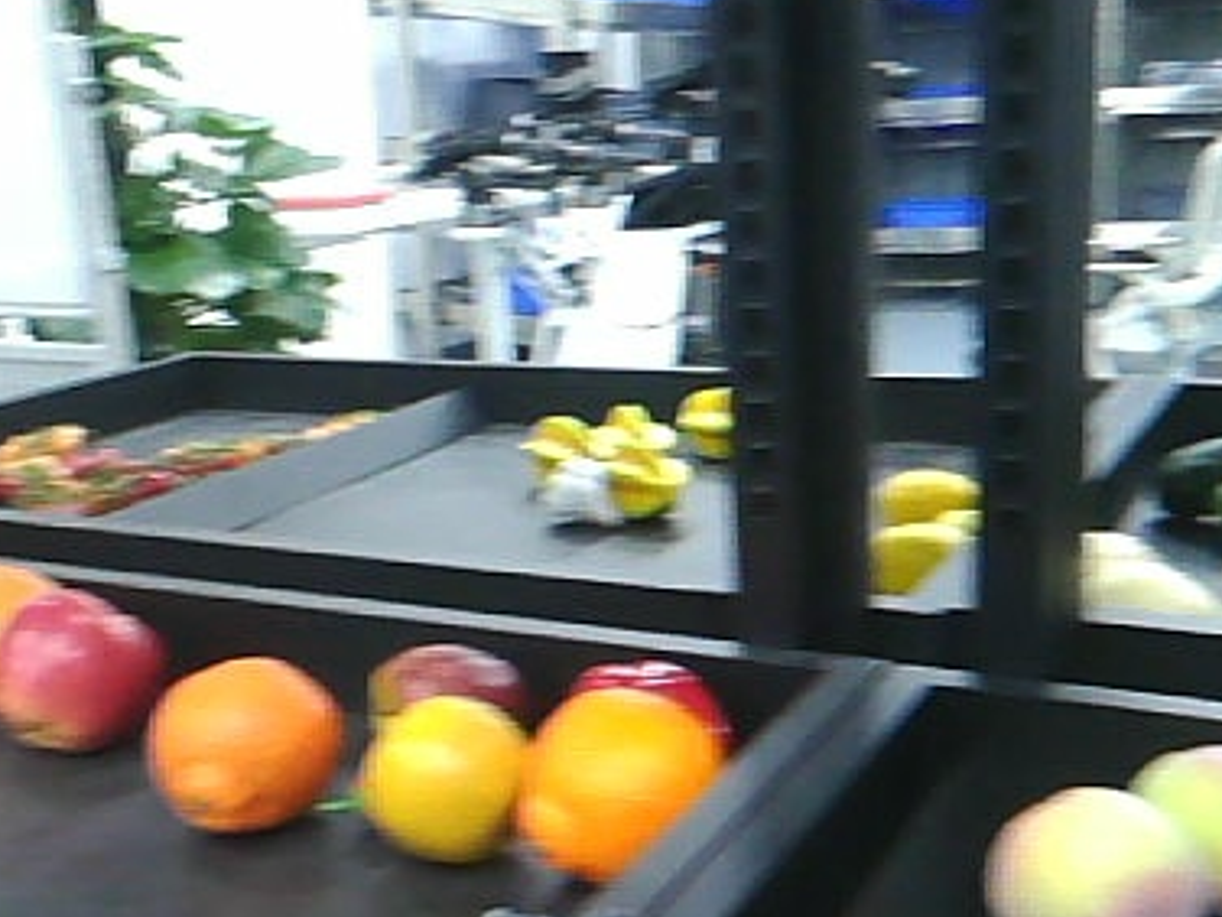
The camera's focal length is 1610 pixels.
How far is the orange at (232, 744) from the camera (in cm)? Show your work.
Actual span ≈ 9.9 cm
Edges: (147, 744), (342, 744)
Span in the image = 342 - 147 = 195 px
Depth = focal length × actual span / span in the image = 1610 × 9.9 / 195 = 81.7 cm
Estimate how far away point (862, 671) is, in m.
0.838
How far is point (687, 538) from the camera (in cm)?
134.2
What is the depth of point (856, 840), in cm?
70.9
